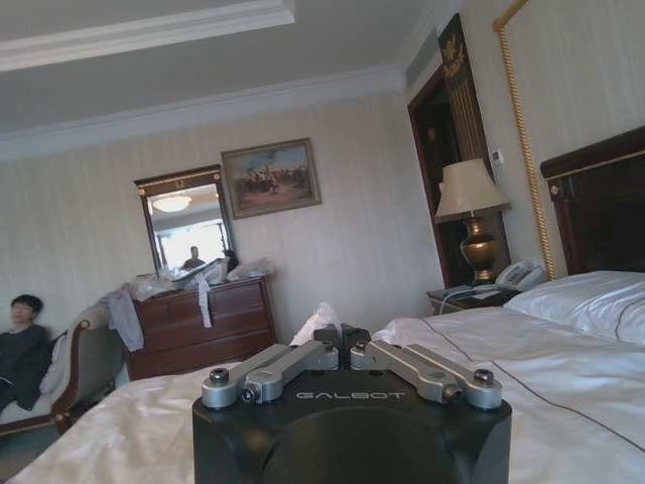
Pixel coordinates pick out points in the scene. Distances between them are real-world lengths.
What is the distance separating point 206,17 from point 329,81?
1.378m

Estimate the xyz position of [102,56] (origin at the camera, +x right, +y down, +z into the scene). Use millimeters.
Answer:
(-1400, -1225, 2546)

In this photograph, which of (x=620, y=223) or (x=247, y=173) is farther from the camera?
(x=247, y=173)

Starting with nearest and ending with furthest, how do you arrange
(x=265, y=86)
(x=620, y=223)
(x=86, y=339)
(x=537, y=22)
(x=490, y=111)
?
(x=620, y=223)
(x=537, y=22)
(x=490, y=111)
(x=86, y=339)
(x=265, y=86)

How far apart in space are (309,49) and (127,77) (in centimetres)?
137.3

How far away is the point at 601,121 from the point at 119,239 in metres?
3.492

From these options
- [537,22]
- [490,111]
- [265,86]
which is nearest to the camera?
[537,22]

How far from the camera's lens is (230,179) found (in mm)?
3551

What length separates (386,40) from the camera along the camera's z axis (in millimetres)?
3176

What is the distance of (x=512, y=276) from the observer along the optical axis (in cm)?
201.4

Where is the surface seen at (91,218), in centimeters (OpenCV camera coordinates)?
(-199.4, -23.4, 345.9)

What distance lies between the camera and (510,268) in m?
2.079

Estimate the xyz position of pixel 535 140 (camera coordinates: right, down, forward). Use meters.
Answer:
(1.119, -0.534, 2.005)

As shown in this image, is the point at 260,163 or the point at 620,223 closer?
the point at 620,223

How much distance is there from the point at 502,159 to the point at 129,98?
284.6cm

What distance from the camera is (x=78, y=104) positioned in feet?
10.156

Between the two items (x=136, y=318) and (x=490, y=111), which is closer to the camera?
(x=490, y=111)

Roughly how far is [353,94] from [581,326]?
2.956m

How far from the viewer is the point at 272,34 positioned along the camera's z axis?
2727 millimetres

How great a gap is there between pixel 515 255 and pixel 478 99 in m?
1.004

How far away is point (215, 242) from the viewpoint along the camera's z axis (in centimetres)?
350.3

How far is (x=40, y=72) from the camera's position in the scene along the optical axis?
256.4 cm

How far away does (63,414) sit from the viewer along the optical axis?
269.4 centimetres
